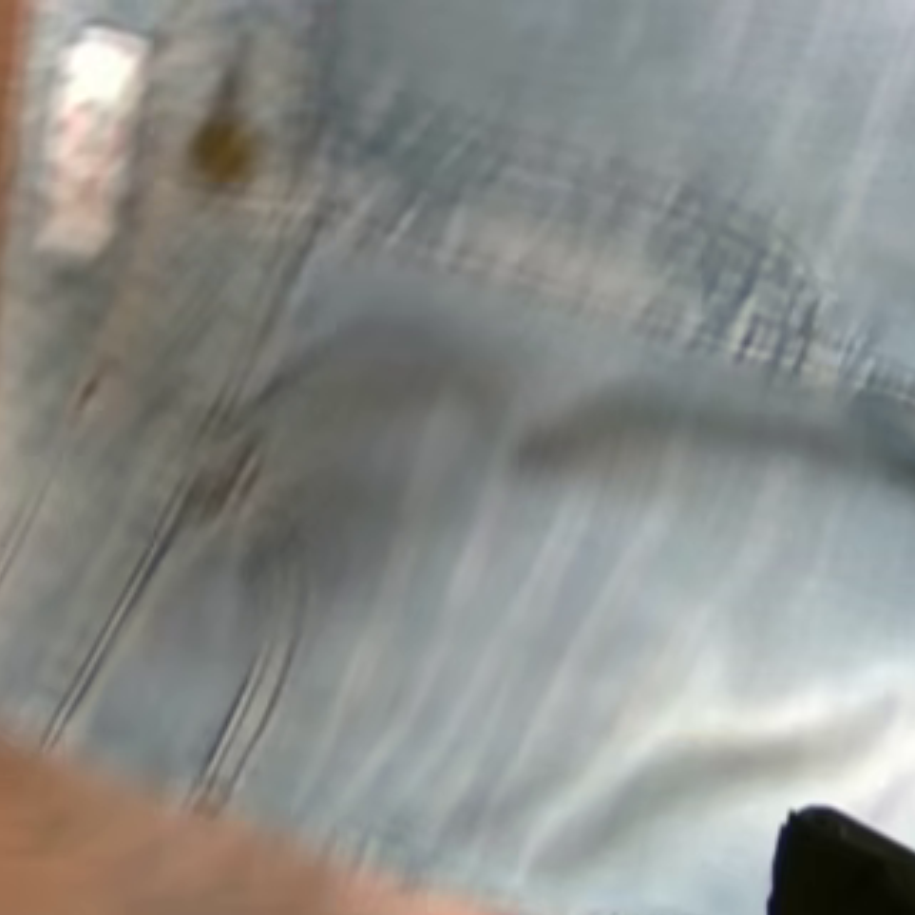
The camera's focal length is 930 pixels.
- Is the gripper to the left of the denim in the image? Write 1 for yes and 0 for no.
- 1
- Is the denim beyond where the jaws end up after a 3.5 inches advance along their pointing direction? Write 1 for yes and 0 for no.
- 1
